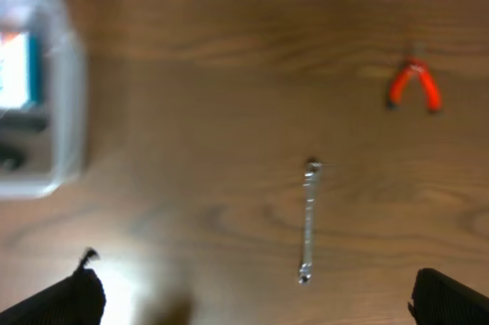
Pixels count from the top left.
**Question:** How far left or right of the fingertips is the small silver wrench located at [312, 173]? Reply in plain English.
**Answer:** Should be 7.6 cm right.

**Question:** Quick check: fingertips to the small silver wrench, along the approach axis, how far? Reply in plain English.
**Answer:** Something like 33.3 cm.

